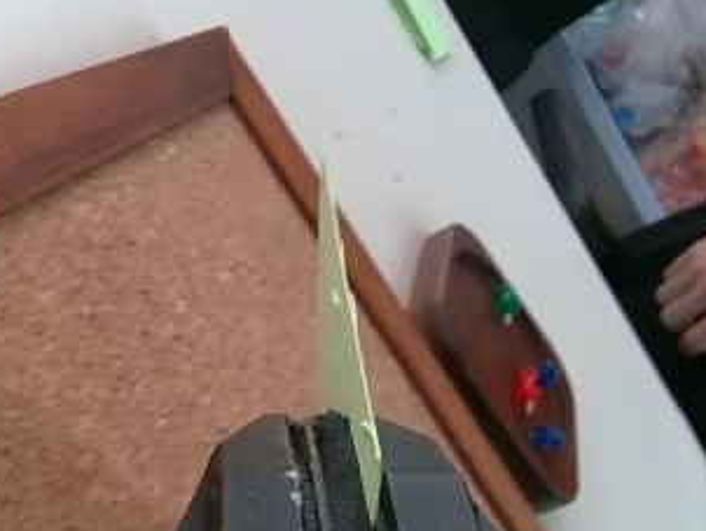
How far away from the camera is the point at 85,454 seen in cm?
14.3

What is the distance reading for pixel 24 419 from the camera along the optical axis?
136mm

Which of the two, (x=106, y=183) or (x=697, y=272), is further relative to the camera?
(x=697, y=272)

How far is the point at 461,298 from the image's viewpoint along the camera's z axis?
33.4 cm

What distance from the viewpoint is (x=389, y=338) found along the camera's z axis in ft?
0.85

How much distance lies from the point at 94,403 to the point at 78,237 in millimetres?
34

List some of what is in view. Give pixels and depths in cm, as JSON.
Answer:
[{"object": "dark brown oval tray", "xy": [492, 391], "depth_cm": 32.3}]

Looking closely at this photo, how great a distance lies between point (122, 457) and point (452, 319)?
18.1cm

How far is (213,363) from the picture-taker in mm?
185

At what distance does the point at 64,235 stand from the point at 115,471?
0.05 metres

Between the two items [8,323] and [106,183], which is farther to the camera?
[106,183]

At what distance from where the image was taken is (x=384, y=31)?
1.459 ft

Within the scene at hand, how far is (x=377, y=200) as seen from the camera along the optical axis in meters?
0.33

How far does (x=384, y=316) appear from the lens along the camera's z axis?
0.26 metres

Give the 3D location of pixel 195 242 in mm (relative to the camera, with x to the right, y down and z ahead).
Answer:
(-35, -5, 201)

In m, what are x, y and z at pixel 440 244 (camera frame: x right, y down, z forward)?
(0.030, -0.007, 0.343)

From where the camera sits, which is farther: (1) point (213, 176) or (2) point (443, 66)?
(2) point (443, 66)
